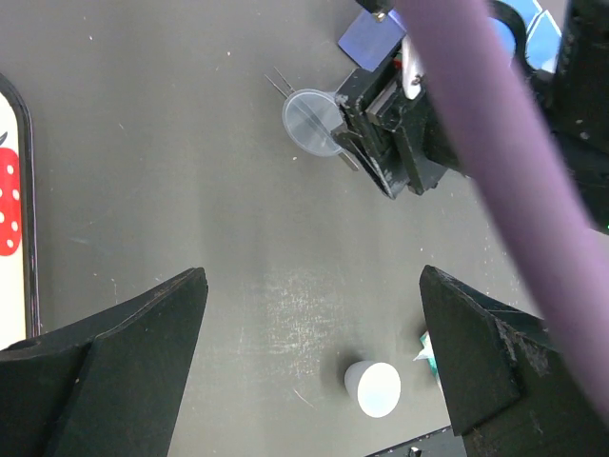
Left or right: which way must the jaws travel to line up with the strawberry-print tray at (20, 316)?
The strawberry-print tray at (20, 316)? left.
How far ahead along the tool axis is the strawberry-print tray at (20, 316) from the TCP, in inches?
1.1 in.
